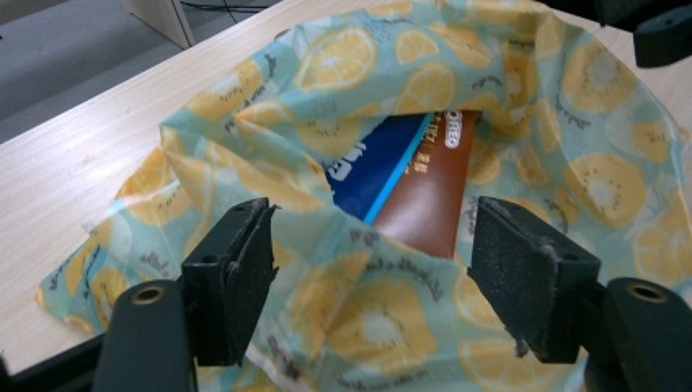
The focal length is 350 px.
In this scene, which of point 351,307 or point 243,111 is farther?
point 243,111

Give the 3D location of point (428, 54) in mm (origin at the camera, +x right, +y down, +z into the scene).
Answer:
(54, -91, 228)

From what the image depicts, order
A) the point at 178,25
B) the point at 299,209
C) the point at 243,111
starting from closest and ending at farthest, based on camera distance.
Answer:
the point at 299,209 < the point at 243,111 < the point at 178,25

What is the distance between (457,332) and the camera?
14.5 centimetres

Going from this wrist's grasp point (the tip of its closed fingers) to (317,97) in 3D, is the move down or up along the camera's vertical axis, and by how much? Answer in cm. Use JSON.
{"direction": "up", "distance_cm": 6.5}

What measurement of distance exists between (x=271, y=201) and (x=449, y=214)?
4.46 inches

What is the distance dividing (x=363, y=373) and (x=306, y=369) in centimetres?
2.2

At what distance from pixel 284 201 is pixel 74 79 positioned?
1810mm

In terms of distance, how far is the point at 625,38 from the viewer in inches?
15.88

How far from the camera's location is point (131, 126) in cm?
33.7

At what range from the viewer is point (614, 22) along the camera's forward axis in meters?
0.20

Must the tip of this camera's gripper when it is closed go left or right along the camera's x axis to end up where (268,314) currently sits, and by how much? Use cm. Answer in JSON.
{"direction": "left", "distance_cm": 3.9}

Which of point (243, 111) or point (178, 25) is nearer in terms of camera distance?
point (243, 111)

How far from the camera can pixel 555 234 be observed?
0.255 ft

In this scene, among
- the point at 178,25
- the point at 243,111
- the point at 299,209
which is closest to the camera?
the point at 299,209

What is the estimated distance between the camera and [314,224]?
132 millimetres

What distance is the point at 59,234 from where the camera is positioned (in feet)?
0.87

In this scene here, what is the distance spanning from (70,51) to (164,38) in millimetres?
412

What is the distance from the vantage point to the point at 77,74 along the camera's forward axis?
1.50 meters

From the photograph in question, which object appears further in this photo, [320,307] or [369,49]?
[369,49]

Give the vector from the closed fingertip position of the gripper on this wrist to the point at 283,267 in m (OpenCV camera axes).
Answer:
(-0.034, 0.021, 0.021)

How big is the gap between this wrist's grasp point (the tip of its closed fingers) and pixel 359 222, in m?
0.02

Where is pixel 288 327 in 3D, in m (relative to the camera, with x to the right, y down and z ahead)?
(-0.021, 0.049, 0.131)

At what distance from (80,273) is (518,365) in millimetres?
234

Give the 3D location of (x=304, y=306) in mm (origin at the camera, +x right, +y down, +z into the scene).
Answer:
(-15, 42, 133)

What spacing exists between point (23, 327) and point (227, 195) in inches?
7.40

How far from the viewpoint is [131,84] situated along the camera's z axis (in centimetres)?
37.8
